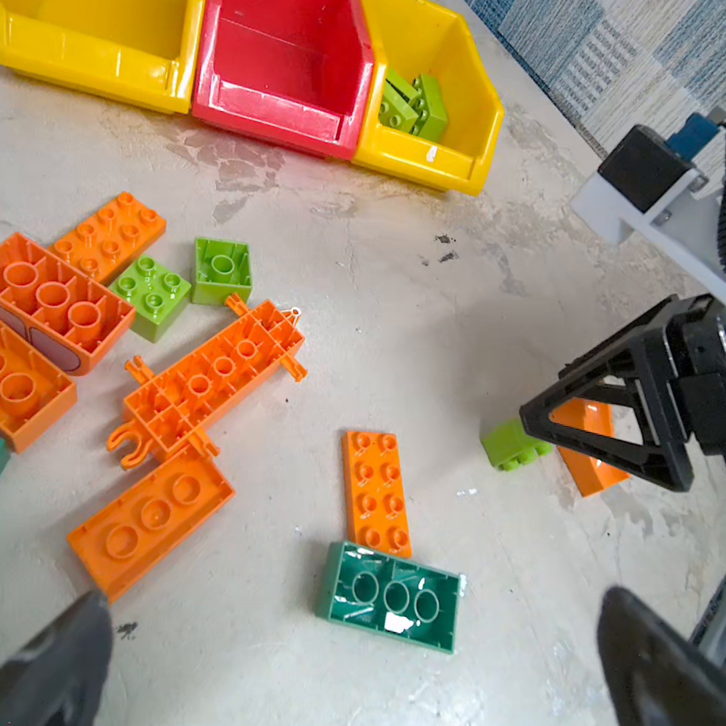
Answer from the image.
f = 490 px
Which direction should the dark green lego at x=393, y=597 be nudged, left or right, to bring it sideways toward the orange brick at x=163, y=509 in the picture?
a) right
b) left
Answer: b
Someone told to hand over the left one of the orange brick at x=163, y=509 and the dark green lego at x=393, y=597, as seen in this photo, gives the orange brick at x=163, y=509. Was that wrong?
a) no
b) yes
Answer: a
